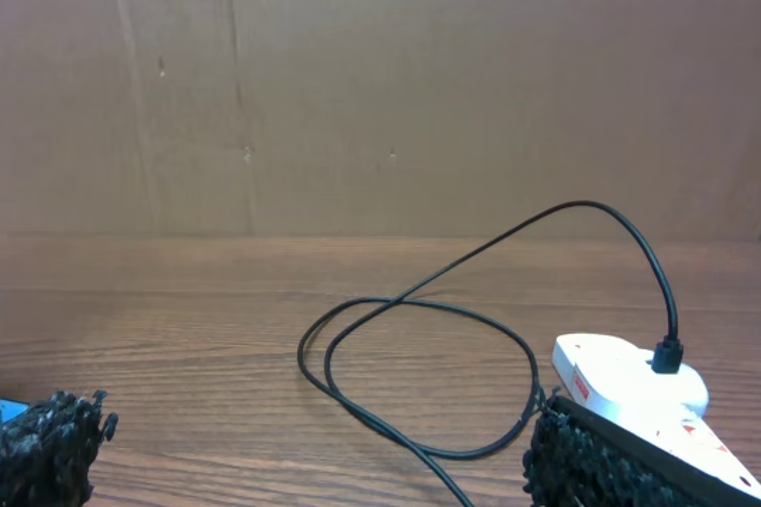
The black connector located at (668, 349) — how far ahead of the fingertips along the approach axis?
approx. 175 millimetres
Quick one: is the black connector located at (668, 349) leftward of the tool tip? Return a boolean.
false
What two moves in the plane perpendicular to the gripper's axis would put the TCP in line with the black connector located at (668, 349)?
right: 230 millimetres and down: 112 millimetres
